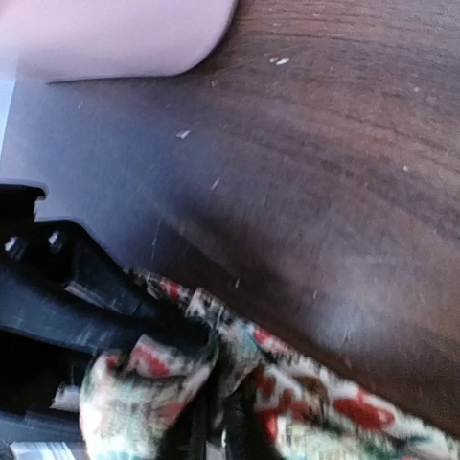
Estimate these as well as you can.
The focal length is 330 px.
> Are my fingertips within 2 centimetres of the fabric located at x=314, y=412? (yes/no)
No.
